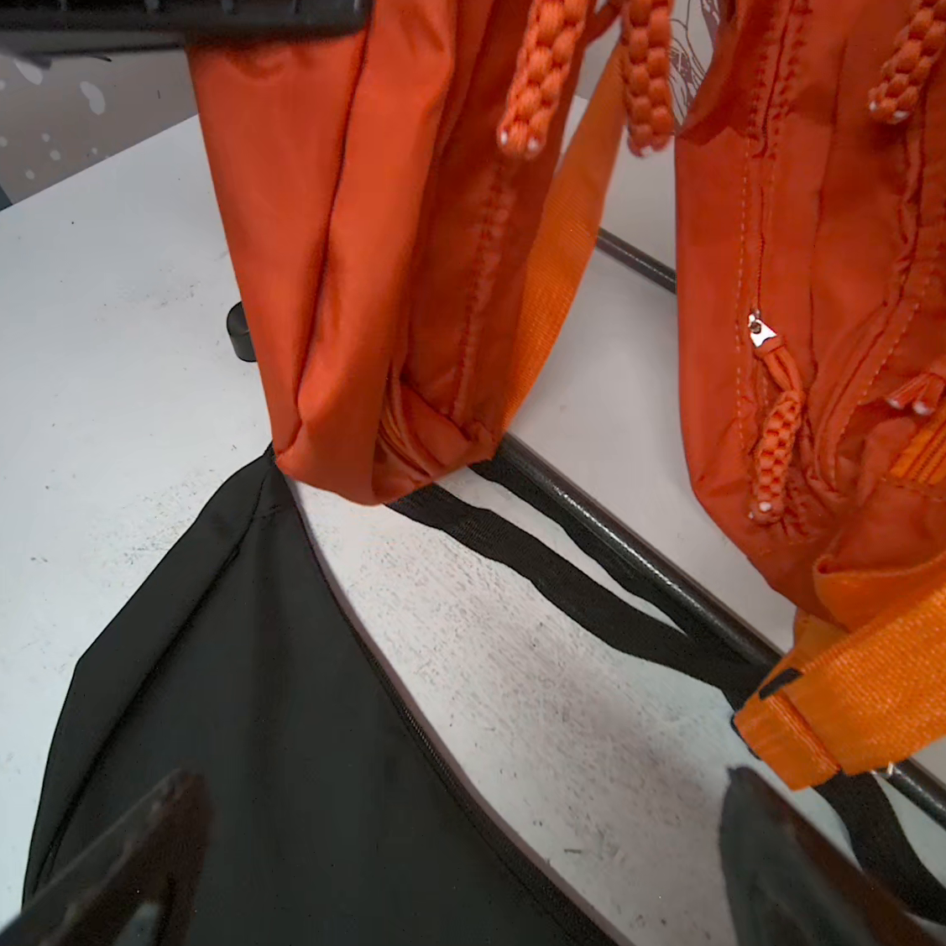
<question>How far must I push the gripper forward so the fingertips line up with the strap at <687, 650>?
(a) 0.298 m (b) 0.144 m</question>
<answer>b</answer>
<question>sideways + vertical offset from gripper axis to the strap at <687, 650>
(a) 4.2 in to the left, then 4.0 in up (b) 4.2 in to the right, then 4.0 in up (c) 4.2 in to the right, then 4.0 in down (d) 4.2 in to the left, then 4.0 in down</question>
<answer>c</answer>
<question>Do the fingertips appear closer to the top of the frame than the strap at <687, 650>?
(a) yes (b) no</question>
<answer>b</answer>
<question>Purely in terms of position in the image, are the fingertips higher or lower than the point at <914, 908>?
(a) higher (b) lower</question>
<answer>a</answer>
